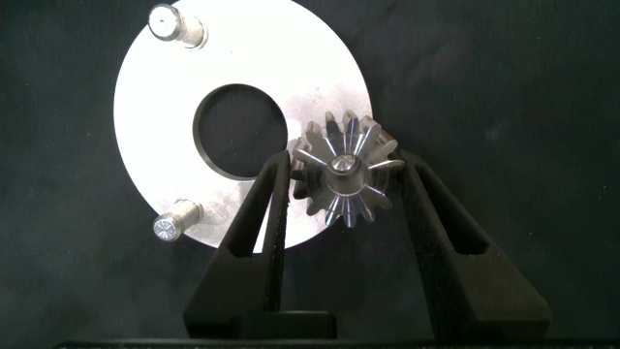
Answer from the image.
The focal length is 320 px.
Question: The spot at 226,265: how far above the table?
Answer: It's 10.5 centimetres up.

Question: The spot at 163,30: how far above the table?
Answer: It's 3.2 centimetres up.

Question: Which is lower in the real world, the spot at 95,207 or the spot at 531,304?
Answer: The spot at 95,207 is lower.

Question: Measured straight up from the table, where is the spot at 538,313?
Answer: Its height is 11.2 centimetres.

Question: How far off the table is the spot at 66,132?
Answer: Its height is 0.0 centimetres.

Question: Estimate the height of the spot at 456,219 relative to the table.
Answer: Its height is 8.2 centimetres.

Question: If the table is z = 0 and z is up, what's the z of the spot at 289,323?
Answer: It's 11.8 centimetres up.

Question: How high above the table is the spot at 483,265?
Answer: Its height is 10.1 centimetres.

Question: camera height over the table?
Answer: It's 16.9 centimetres up.

